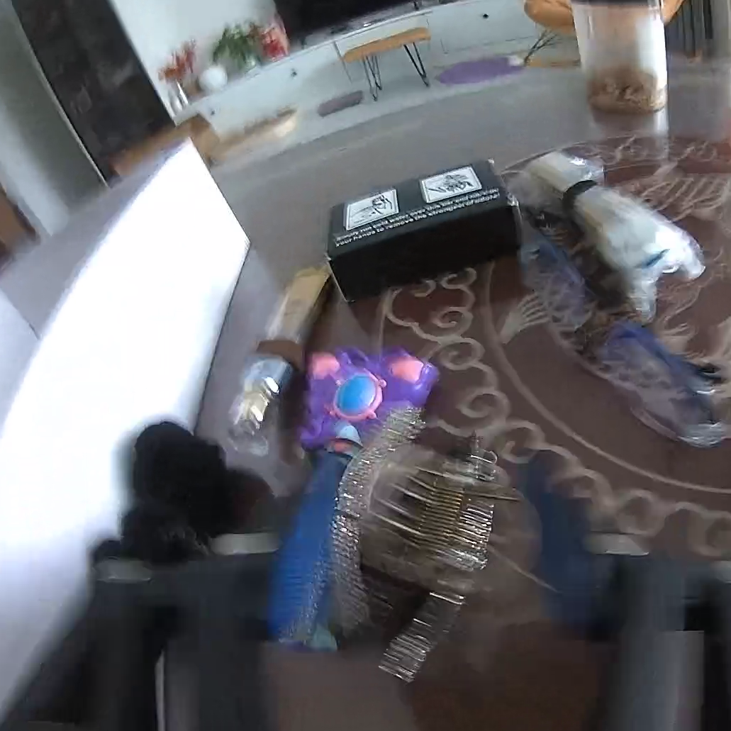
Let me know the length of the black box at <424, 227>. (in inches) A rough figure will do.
4 inches
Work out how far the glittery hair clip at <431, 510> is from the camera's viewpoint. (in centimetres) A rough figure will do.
11 centimetres
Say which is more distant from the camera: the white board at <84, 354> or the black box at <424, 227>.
The black box
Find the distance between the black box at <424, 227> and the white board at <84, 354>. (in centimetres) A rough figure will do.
18 centimetres
